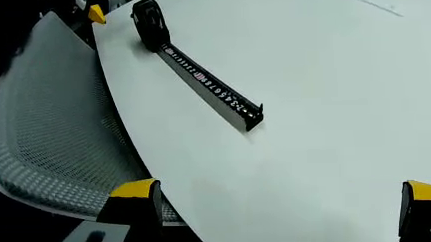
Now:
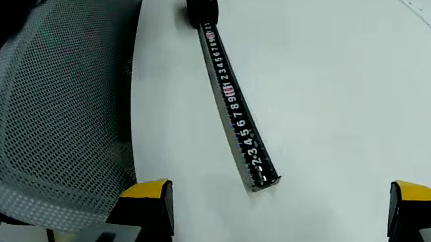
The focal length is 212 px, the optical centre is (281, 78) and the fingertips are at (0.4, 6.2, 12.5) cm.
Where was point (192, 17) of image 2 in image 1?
[149, 45]
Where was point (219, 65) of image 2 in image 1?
[189, 68]
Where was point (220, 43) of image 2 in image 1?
[180, 53]
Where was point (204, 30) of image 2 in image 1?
[163, 49]
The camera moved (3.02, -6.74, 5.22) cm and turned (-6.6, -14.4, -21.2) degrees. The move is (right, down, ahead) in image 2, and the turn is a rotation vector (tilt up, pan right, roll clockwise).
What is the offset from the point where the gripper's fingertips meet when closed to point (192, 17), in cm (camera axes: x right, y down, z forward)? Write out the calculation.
Same point in image 1: (149, 45)
Lens distortion: too large to triangulate
Estimated depth ≈ 28.5 cm
Right of the camera ≈ -13.1 cm
Down from the camera ≈ -9.1 cm
From the fingertips = (right, down, depth) - fingertips = (-13.1, -9.1, 28.5) - (0.4, 6.2, 12.5) = (-13.5, -15.3, 16.0) cm
Between the fingers? no
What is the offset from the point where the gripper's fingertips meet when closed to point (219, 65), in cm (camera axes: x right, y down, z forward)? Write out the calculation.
Same point in image 1: (189, 68)
Lens distortion: too large to triangulate
Estimated depth ≈ 23.5 cm
Right of the camera = (x - centre x) * depth / focal length = (219 - 281) * 23.5 / 212 = -6.9 cm
Down from the camera = (y - centre y) * depth / focal length = (65 - 78) * 23.5 / 212 = -1.4 cm
From the fingertips = (right, down, depth) - fingertips = (-6.9, -1.4, 23.5) - (0.4, 6.2, 12.5) = (-7.3, -7.6, 11.0) cm
Between the fingers? no
